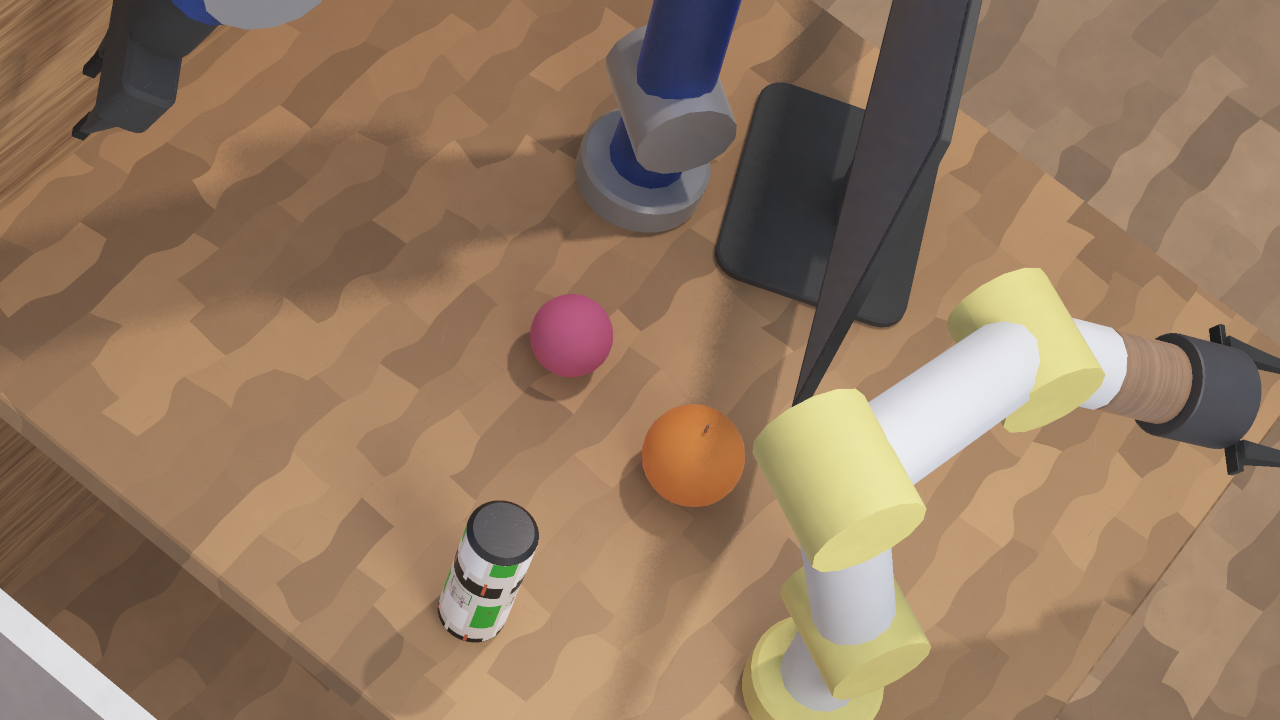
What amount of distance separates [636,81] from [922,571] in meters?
0.455

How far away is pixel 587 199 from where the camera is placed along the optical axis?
2.262 m

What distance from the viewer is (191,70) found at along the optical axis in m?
2.249

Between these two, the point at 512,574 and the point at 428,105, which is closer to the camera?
the point at 512,574

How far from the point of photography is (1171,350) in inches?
76.80

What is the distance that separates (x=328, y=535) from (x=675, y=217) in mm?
423

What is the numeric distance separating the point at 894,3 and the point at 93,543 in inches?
41.33

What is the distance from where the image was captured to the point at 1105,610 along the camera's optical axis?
217.3 cm

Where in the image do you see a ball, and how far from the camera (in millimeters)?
(571,335), 2121 millimeters

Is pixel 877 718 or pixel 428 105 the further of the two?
pixel 428 105

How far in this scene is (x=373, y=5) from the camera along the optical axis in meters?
2.330

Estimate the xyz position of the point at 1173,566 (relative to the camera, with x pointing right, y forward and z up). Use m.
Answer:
(0.612, 3.088, -0.237)

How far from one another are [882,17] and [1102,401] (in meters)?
1.586

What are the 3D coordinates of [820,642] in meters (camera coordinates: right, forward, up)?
(0.130, 1.938, -0.203)

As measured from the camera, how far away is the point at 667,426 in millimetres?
2091

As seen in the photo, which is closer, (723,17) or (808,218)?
(723,17)

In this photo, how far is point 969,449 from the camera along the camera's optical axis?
2226 mm

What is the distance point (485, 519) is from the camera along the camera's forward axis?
1.931 m
